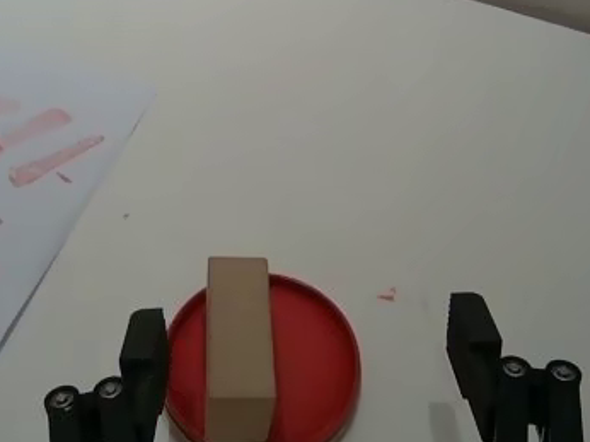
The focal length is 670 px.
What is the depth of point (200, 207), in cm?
27.9
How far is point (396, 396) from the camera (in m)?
0.231
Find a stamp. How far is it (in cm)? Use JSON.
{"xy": [236, 343], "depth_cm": 19.7}
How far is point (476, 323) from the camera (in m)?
0.165
